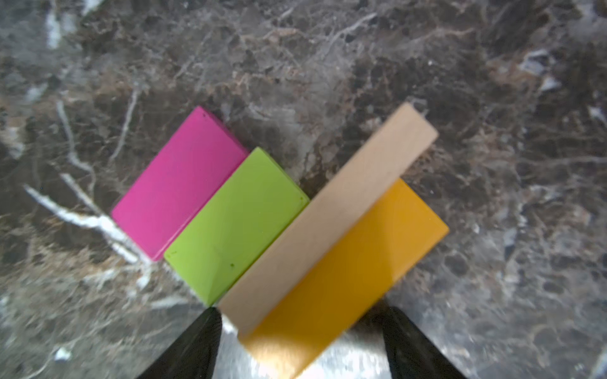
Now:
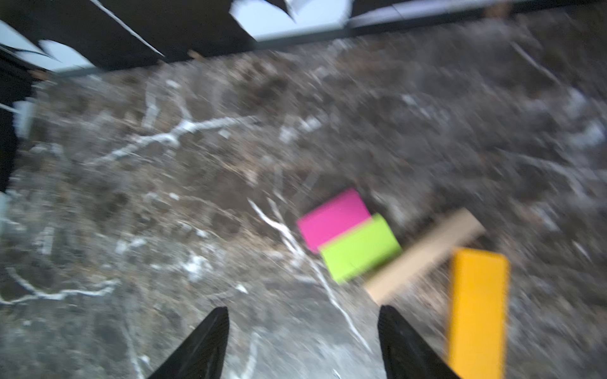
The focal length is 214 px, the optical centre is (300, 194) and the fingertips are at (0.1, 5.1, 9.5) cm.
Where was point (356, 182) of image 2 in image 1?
[214, 95]
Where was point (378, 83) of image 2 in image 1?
out of view
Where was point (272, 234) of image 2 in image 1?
[91, 241]
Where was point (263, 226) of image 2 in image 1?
[70, 232]
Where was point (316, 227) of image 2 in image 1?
[144, 206]
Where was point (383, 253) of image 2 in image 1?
[281, 222]
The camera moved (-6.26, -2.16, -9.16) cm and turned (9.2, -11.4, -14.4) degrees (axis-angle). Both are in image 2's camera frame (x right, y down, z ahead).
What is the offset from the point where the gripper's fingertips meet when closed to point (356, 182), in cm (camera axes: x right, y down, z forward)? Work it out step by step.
In image 1: (214, 95)
Lens distortion: small
Without the rotation = (214, 95) rotated by (-9.2, 11.4, 14.4) degrees = (284, 126)
Parallax in x = 284 - 356 = -72 px
Pixels from centre = 284 - 300 = -16 px
Depth = (focal length · move right - pixels from centre · move ahead) / parallax = (214 · (-6.26) - (-16) · (-9.16)) / (-72) = (-1339.64 - 146.56) / (-72) = -1486.2 / (-72) = 20.6 cm
Right of the camera = (x - centre x) · depth / focal length = (356 - 300) · 20.6 / 214 = 5.4 cm
Down from the camera = (y - centre y) · depth / focal length = (182 - 194) · 20.6 / 214 = -1.2 cm
Offset = (right, down, depth) - fingertips = (5.4, -1.2, 20.6) - (0.1, 5.1, 9.5) = (5.3, -6.3, 11.1) cm
Would the fingertips close on that exact spot? no
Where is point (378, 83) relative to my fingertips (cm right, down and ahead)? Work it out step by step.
In image 1: out of view, so can't triangulate
Depth by eye ≈ 21.6 cm
Right of the camera ≈ 7.9 cm
Down from the camera ≈ -10.5 cm
Offset = (right, down, depth) - fingertips = (7.9, -10.5, 21.6) - (0.1, 5.1, 9.5) = (7.8, -15.6, 12.1) cm
Would the fingertips close on that exact spot? no
